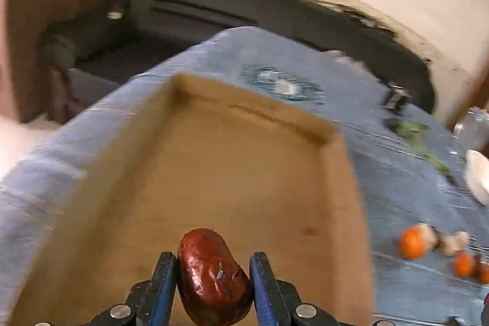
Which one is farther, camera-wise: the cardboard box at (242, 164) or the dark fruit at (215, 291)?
cardboard box
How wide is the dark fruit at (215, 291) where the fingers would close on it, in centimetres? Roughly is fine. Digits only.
3
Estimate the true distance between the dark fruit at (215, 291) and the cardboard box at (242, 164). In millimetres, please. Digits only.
171
